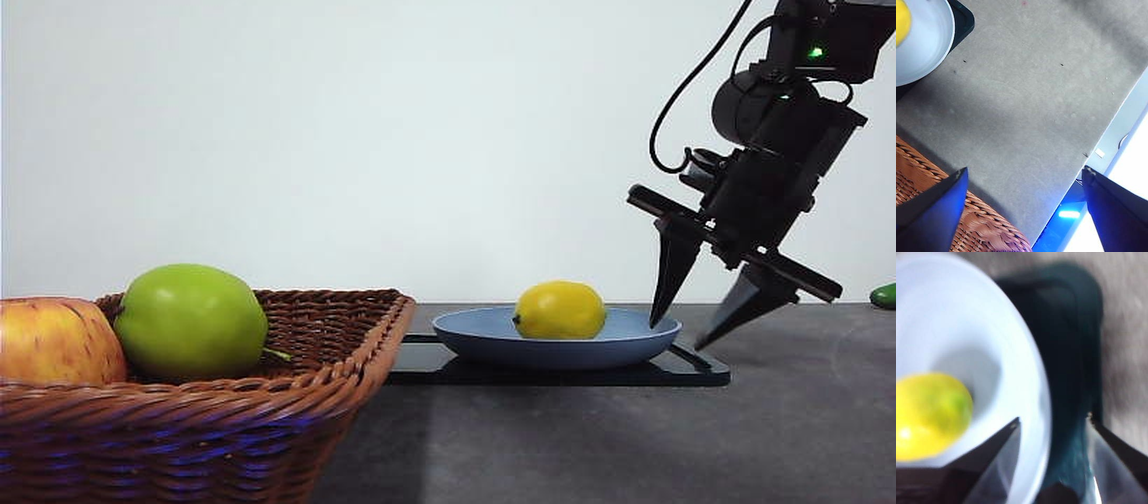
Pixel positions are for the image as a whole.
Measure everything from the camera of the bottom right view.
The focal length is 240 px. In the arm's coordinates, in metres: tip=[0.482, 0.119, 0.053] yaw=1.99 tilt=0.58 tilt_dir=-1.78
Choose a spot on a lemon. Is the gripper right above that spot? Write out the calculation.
Lemon: pixel (924, 415)
Going straight down, the gripper lands at: (1075, 423)
Error right in the image ~ -0.068 m
Error up in the image ~ 0.007 m
Image right, in the arm's axes = (cos(yaw), sin(yaw)) = (cos(1.99), sin(1.99)) = (-0.407, 0.913)
Image up, in the arm's axes = (-sin(yaw), cos(yaw)) = (-0.913, -0.407)
Move = error right * image right + error up * image up = -0.068 * (-0.407, 0.913) + 0.007 * (-0.913, -0.407) = (0.021, -0.065) m
New position = tip + move = (0.482, 0.119) + (0.021, -0.065) = (0.503, 0.054) m
Length of the move = sqrt(0.021**2 + (-0.065)**2) = 0.068 m
Lined up (within 0.02 m)? 0.068 >= 0.02, so no
